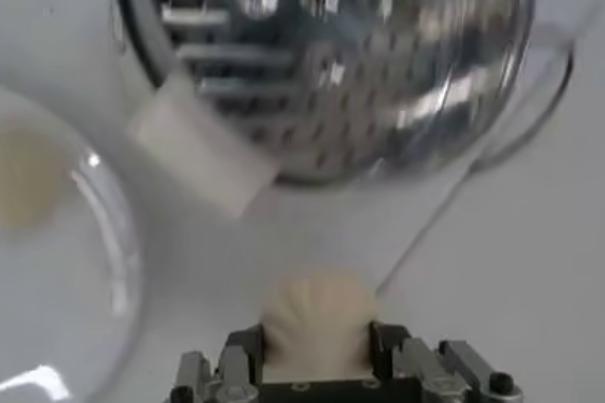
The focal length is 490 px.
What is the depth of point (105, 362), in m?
0.465
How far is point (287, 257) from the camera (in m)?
0.544
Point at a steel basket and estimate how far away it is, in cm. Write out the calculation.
Pixel: (334, 47)
Edge pixels: (143, 65), (518, 65)
Size in pixels = 518 - 143 = 375 px
Actual size: about 28.0 cm
Depth = focal length * actual size / size in pixels = 490 * 28.0 / 375 = 36.6 cm
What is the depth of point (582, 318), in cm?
76.7
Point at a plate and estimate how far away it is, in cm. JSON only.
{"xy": [106, 264], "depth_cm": 45.2}
